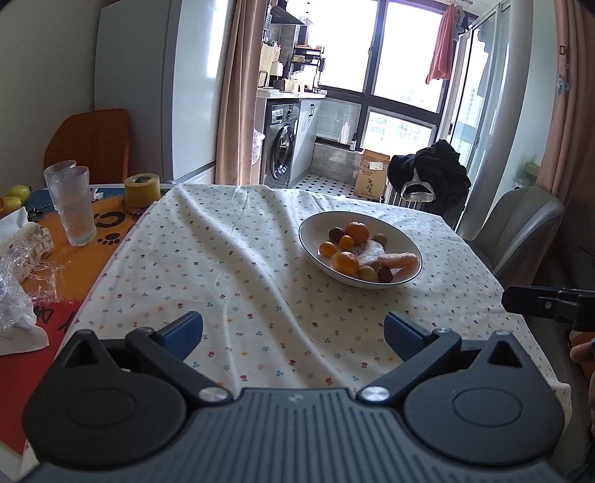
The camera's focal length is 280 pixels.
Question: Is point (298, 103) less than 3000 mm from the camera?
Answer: Yes

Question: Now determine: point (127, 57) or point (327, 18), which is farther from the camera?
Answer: Point (327, 18)

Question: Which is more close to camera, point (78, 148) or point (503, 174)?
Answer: Point (78, 148)

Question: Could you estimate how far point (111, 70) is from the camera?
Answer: 823 mm

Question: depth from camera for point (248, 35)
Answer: 1029 mm

